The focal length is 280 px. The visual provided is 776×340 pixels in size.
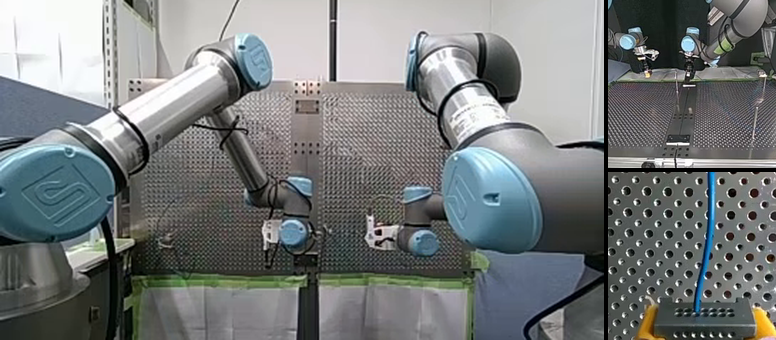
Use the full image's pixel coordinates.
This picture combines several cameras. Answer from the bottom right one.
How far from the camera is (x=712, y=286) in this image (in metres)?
0.284

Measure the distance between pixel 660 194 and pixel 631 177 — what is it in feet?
0.102

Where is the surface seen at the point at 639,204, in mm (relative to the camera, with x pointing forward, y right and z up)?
(280, -51, 50)

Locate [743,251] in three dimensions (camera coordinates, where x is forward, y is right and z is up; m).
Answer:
(0.272, 0.050, 0.004)

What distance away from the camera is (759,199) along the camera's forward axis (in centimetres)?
26.0

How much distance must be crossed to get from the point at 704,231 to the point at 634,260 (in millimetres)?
78

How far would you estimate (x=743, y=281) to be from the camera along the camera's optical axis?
27.9cm

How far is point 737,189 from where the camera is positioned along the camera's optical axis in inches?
10.27

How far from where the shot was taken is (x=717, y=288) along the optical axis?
285mm

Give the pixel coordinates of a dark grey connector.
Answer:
(704,318)

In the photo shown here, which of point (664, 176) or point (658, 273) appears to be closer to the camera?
point (664, 176)

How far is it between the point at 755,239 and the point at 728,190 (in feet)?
0.172

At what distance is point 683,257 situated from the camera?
0.283 meters

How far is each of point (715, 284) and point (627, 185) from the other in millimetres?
129

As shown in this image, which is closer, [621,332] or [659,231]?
[659,231]

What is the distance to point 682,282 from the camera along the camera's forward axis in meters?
0.292

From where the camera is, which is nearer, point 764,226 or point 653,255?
point 764,226

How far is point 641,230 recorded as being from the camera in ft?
0.927
